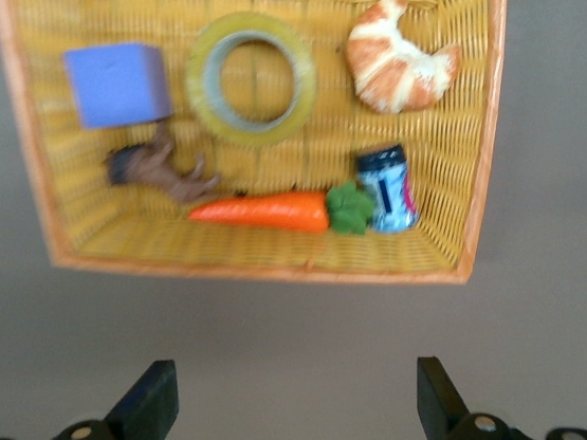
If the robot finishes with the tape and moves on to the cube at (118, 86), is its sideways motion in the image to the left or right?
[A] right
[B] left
B
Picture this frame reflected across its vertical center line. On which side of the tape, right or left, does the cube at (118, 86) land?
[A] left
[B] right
B
